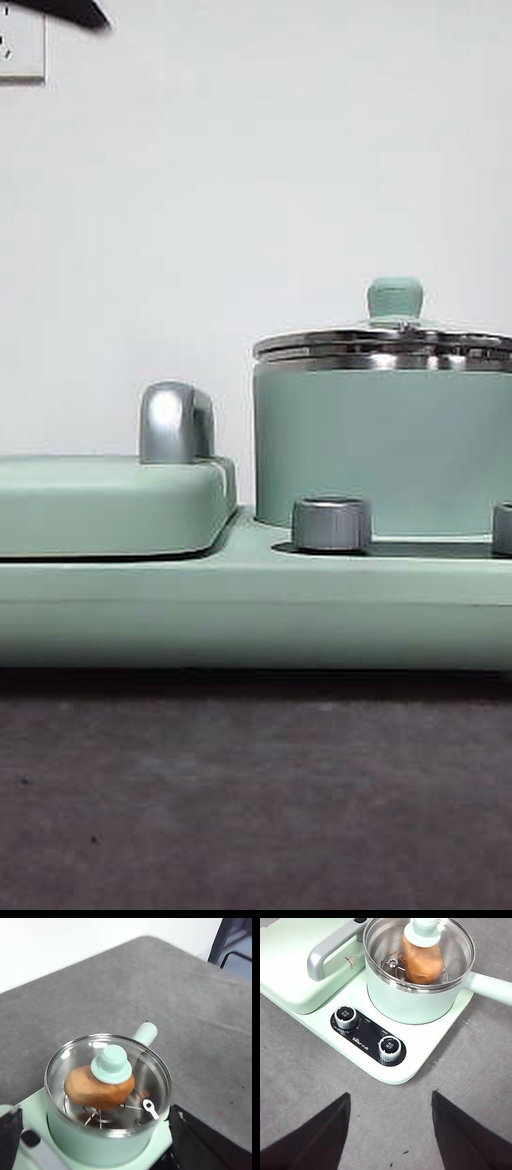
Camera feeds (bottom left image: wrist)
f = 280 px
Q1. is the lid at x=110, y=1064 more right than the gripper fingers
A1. yes

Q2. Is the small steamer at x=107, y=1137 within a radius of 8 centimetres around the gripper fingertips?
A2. no

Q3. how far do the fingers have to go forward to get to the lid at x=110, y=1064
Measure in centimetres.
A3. Approx. 19.5 centimetres.

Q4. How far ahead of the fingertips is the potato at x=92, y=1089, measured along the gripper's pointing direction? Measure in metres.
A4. Approximately 0.205 metres.

